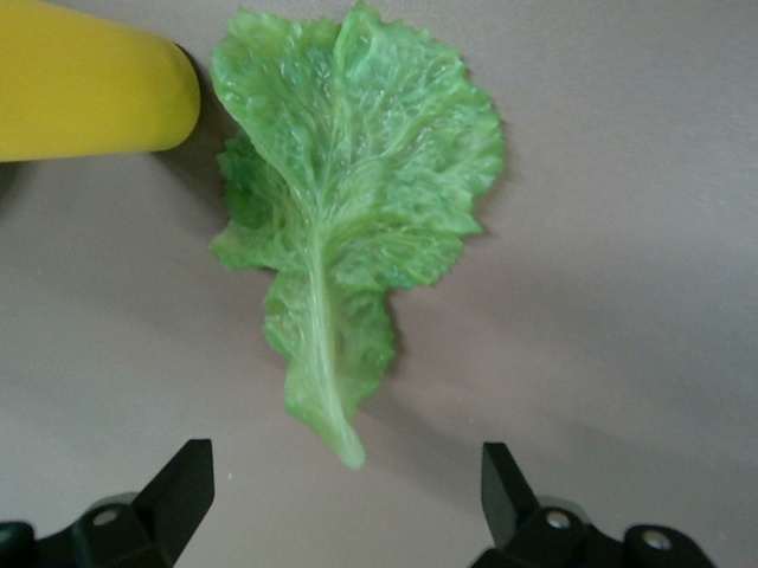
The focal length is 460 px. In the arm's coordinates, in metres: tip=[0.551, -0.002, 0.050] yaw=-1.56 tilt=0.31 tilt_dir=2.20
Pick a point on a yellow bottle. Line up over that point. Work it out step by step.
Yellow bottle: at (92, 85)
Spot straight below the gripper: (388, 377)
Gap right in the image: about -0.084 m
Gap up in the image: about 0.125 m
Image right, in the arm's axes = (cos(yaw), sin(yaw)) = (cos(-1.56), sin(-1.56)) = (0.011, -1.000)
Image up, in the arm's axes = (-sin(yaw), cos(yaw)) = (1.000, 0.011)
Move = gap right * image right + gap up * image up = -0.084 * (0.011, -1.000) + 0.125 * (1.000, 0.011) = (0.124, 0.085) m
Target = tip + move = (0.551, -0.002) + (0.124, 0.085) = (0.675, 0.083) m
Distance to move = sqrt(0.124^2 + 0.085^2) = 0.150 m
Lined up already (within 0.02 m)? 0.150 >= 0.02, so no
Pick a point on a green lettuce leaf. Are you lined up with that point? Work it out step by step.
Green lettuce leaf: at (357, 166)
Spot straight below the gripper: (388, 377)
Gap right in the image: about -0.007 m
Gap up in the image: about 0.097 m
Image right, in the arm's axes = (cos(yaw), sin(yaw)) = (cos(-1.56), sin(-1.56)) = (0.011, -1.000)
Image up, in the arm's axes = (-sin(yaw), cos(yaw)) = (1.000, 0.011)
Move = gap right * image right + gap up * image up = -0.007 * (0.011, -1.000) + 0.097 * (1.000, 0.011) = (0.097, 0.008) m
Target = tip + move = (0.551, -0.002) + (0.097, 0.008) = (0.648, 0.006) m
Distance to move = sqrt(0.097^2 + 0.008^2) = 0.097 m
Lined up (within 0.02 m)? 0.097 >= 0.02, so no
